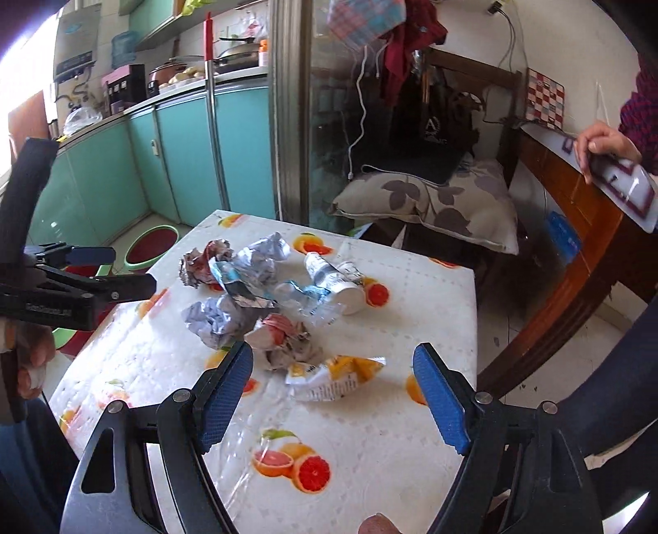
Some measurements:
The range from the camera to the point at x=152, y=192 is 121.7 cm.
Between the point at x=407, y=303 and the point at x=260, y=113, the object deeper in the scene is the point at x=260, y=113.
Ranking the point at x=121, y=194 and the point at x=297, y=60 by depth, the farther comes out as the point at x=121, y=194.
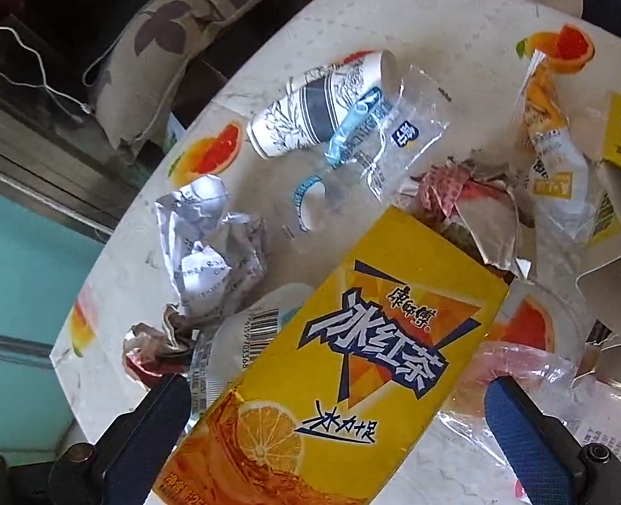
The range from the camera to the point at x=82, y=109 is 47.1 cm.
Ranking the point at x=450, y=410 and the point at x=80, y=417 by depth, the farther comes out as the point at x=80, y=417.
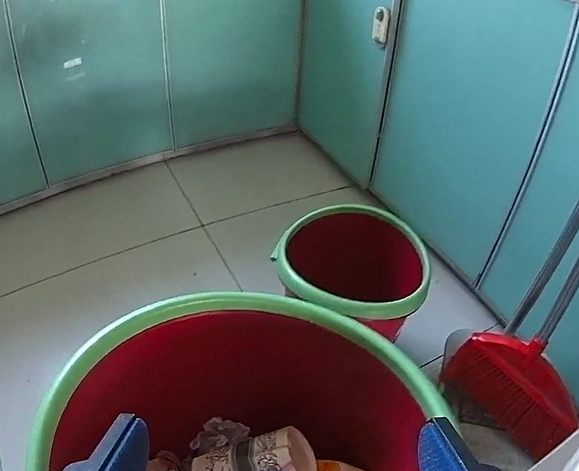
The range from the camera to the point at x=88, y=305 is 87.1 cm.
Ranking the point at x=492, y=258 and the point at x=250, y=45 by depth, the farther comes out as the point at x=250, y=45.
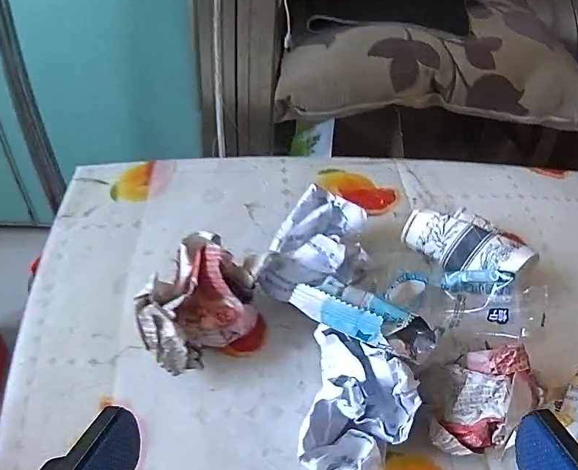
The range from the camera to the point at x=516, y=98 is 59.3 cm.
